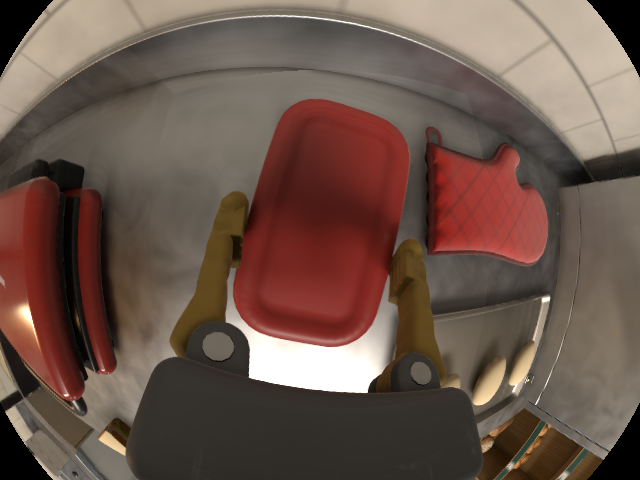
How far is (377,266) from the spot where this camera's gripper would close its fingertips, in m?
0.041

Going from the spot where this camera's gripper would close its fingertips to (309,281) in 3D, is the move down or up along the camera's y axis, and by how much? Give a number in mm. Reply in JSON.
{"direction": "down", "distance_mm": 31}

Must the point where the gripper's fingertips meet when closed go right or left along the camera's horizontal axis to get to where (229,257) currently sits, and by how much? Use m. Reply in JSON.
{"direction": "left", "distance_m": 0.042}

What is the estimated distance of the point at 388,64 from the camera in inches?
6.85

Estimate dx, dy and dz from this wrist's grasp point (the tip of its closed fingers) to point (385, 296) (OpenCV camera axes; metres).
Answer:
(0.065, 0.063, 0.076)

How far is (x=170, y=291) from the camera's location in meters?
0.184

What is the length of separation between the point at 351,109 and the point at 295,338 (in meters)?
0.162

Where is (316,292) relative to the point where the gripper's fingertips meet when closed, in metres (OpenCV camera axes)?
(-0.005, 0.038, 0.001)

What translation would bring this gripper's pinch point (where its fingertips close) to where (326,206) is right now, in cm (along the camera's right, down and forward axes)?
(0.1, -1.7, 0.1)

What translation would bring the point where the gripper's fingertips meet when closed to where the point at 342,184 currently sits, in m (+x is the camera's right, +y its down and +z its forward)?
(0.012, -0.032, 0.002)

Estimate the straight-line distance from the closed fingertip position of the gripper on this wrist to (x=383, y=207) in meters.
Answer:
0.043

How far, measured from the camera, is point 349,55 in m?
0.169

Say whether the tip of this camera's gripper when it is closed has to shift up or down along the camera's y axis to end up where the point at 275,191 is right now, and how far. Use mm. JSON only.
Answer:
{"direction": "up", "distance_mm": 26}

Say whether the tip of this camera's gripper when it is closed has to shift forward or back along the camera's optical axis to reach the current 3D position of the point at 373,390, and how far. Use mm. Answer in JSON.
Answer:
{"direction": "back", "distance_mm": 69}

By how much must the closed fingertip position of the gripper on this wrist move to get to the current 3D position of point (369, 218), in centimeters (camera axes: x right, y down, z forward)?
(3.0, -1.0, 0.4)

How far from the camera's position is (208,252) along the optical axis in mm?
81

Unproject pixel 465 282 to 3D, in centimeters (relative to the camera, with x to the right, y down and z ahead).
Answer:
(18.3, 5.3, 22.6)

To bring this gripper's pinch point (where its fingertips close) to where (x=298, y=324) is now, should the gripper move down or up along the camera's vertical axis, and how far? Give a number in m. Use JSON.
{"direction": "down", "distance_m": 0.059}

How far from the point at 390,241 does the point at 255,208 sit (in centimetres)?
8.9

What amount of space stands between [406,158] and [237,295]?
0.147 meters
